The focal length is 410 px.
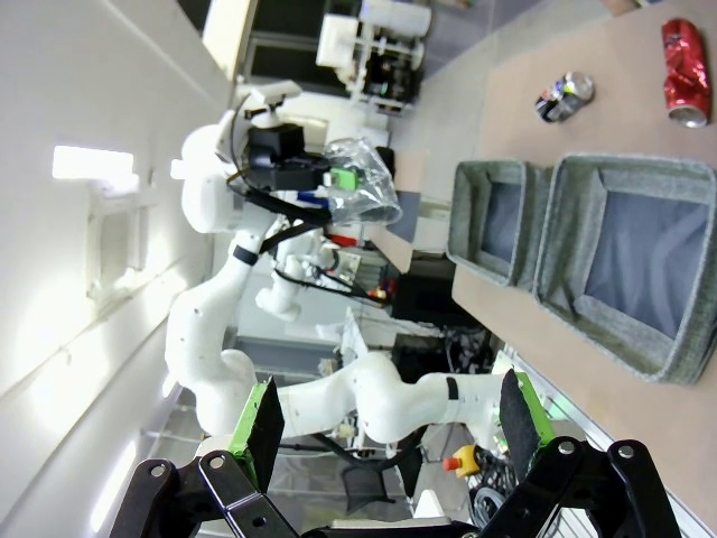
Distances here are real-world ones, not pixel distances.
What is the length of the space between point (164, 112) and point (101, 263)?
5.379 ft

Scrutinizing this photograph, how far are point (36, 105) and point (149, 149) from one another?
1643 millimetres

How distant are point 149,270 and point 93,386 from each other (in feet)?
4.57

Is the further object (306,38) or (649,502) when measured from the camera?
(306,38)

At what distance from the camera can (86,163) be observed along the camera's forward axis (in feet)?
7.13

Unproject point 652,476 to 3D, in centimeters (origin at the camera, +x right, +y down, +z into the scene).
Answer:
(8.0, 5.4, 8.2)

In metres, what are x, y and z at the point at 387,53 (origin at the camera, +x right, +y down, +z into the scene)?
(0.373, -2.839, 4.701)

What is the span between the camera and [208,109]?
4571mm

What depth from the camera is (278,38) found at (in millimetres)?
4929

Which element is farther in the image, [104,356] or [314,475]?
[314,475]

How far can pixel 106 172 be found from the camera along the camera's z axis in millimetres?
2471

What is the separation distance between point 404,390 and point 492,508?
15.86 inches

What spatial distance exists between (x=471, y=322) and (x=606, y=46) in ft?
5.68

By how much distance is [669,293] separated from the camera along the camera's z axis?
0.38 metres

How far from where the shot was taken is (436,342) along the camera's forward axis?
9.897ft

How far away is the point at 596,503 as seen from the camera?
0.299 feet

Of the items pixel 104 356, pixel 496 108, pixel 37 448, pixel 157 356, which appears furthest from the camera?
pixel 157 356

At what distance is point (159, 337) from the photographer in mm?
3863

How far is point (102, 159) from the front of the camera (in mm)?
2368

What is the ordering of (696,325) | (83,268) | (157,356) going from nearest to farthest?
(696,325)
(83,268)
(157,356)

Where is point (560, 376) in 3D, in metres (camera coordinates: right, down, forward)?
(0.318, 0.154, 0.581)

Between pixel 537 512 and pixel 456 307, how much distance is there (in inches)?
80.37
